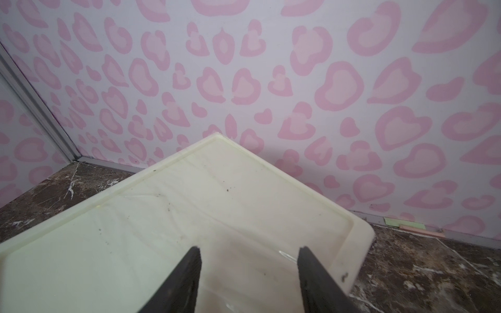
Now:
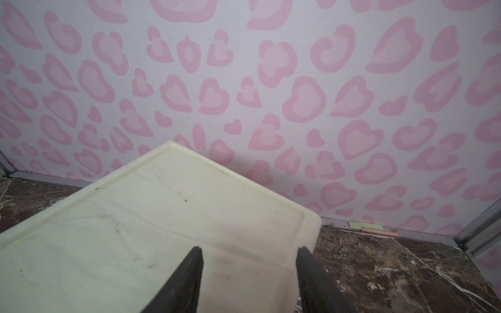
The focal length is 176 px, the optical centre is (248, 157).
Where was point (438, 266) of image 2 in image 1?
[495, 274]
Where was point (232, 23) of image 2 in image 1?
[266, 12]
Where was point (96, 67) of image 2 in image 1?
[144, 64]
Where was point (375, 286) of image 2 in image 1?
[413, 286]
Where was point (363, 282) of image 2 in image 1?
[398, 280]
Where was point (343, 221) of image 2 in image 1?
[377, 216]
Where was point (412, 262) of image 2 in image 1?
[462, 266]
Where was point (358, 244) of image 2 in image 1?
[395, 241]
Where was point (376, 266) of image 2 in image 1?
[416, 265]
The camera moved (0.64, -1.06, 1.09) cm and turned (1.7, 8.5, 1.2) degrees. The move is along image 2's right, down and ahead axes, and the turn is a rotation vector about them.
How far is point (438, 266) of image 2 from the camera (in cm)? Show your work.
Match in image 1: (495, 274)
Lens distortion: small, but non-square pixels can throw off triangulation
Depth ≈ 33.5 cm
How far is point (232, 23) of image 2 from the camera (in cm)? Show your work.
Match in image 1: (266, 12)
Lens distortion: small, but non-square pixels can throw off triangulation
Depth ≈ 25.6 cm
